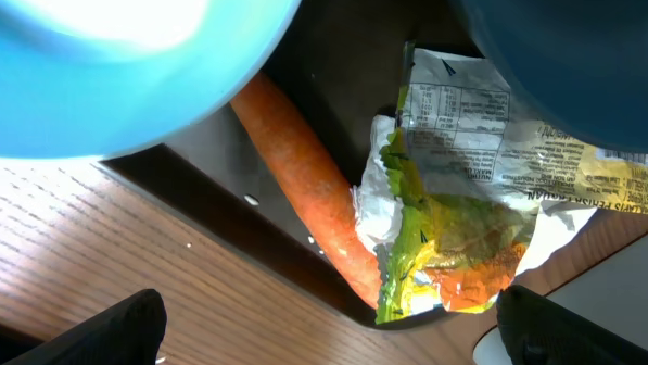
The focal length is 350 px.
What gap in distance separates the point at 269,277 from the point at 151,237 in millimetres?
59

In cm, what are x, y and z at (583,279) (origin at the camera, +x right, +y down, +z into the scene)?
(17.5, 6.6, 23.2)

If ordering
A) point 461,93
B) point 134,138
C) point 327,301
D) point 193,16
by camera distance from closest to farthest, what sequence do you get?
1. point 134,138
2. point 193,16
3. point 461,93
4. point 327,301

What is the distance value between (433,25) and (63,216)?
0.156m

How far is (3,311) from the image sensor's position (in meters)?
0.157

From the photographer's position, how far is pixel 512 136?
127mm

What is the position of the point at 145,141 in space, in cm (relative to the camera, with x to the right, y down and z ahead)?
(-3.9, -0.9, 7.9)

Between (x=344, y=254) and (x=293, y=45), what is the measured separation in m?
0.079

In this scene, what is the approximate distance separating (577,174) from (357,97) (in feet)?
0.297

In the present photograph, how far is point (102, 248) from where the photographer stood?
5.87 inches

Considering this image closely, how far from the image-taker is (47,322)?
6.51 inches

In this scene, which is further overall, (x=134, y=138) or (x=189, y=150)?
(x=189, y=150)

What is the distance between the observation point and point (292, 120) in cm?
11.7

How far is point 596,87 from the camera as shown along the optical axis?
113 mm

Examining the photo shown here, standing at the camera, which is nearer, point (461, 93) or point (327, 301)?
point (461, 93)

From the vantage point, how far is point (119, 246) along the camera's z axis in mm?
150

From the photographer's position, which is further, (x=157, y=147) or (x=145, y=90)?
(x=157, y=147)

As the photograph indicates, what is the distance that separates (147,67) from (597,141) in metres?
0.131

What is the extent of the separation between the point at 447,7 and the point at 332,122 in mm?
56

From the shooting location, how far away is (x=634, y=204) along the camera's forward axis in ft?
0.432

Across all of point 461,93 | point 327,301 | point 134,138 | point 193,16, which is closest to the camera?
point 134,138

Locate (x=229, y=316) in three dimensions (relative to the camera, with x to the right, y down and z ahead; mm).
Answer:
(-50, 71, 187)

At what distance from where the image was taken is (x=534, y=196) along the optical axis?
0.134m
